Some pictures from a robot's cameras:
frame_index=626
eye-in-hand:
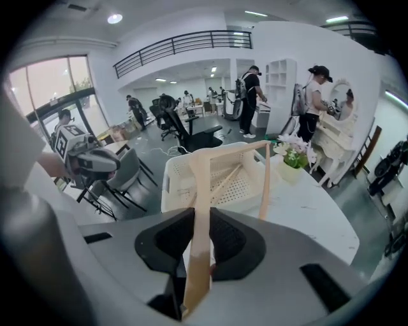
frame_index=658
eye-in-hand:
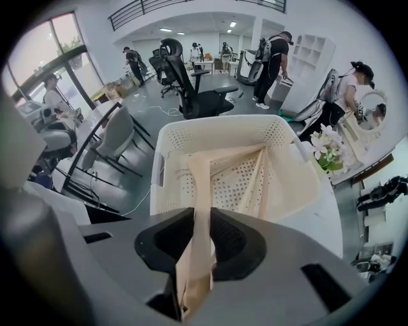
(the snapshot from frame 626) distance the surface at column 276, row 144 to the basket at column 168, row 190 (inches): 19.8
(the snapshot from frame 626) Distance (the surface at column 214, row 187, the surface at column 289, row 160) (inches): 13.8
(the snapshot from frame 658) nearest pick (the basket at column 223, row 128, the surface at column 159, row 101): basket at column 223, row 128
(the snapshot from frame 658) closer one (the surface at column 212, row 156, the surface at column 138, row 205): surface at column 212, row 156
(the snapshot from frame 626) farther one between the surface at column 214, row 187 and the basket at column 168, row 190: surface at column 214, row 187
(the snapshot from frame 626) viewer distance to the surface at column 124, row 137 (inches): 131.5
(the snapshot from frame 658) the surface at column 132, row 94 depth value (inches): 102.1
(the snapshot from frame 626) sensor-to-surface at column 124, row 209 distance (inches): 44.0
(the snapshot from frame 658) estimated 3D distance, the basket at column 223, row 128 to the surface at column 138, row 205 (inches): 48.8
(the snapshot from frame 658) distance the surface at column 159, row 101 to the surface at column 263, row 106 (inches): 95.6
